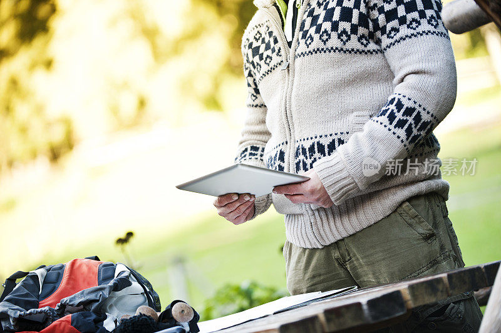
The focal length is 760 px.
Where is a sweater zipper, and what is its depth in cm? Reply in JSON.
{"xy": [287, 77], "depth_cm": 183.4}
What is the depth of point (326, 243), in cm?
175.4
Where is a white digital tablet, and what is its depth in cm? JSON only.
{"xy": [241, 180], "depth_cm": 158.6}
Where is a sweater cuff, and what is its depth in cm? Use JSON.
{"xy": [335, 178], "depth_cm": 163.0}
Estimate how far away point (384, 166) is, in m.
1.61
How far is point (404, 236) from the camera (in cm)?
165.9
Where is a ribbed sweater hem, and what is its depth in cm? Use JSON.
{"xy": [352, 214], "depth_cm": 172.1}
